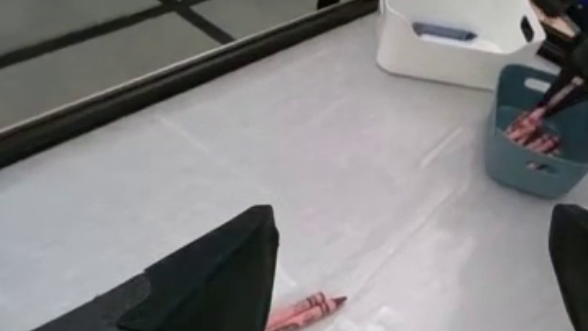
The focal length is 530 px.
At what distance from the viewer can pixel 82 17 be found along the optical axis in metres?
2.074

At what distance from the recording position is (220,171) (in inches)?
19.84

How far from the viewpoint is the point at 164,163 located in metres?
0.504

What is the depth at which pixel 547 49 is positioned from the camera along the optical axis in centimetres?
75.2

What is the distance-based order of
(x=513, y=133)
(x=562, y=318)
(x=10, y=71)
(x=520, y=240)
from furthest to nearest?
(x=10, y=71) > (x=513, y=133) > (x=520, y=240) > (x=562, y=318)

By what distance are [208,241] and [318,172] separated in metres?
0.426

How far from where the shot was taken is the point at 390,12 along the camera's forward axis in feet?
1.993

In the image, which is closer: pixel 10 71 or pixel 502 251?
pixel 502 251

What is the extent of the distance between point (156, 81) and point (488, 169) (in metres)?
0.358

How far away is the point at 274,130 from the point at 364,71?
0.553ft

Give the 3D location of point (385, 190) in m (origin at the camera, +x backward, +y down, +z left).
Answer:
(-0.507, 0.024, -0.089)

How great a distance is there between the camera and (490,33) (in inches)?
29.28

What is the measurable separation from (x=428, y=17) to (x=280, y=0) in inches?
65.04

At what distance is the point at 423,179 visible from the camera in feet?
1.722

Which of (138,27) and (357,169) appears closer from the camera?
(357,169)

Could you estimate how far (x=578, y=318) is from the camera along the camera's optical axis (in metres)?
0.091

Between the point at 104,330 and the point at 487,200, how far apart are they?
0.497 metres

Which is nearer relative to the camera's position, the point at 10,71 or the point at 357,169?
the point at 357,169

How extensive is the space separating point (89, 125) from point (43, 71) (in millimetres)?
1463

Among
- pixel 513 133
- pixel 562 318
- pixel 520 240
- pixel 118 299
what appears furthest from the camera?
pixel 513 133

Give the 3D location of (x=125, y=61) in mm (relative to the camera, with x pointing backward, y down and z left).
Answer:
(-1897, -360, 571)

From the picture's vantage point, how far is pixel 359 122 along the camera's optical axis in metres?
0.580

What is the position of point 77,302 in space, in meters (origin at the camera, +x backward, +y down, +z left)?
(-0.395, 0.094, 0.148)
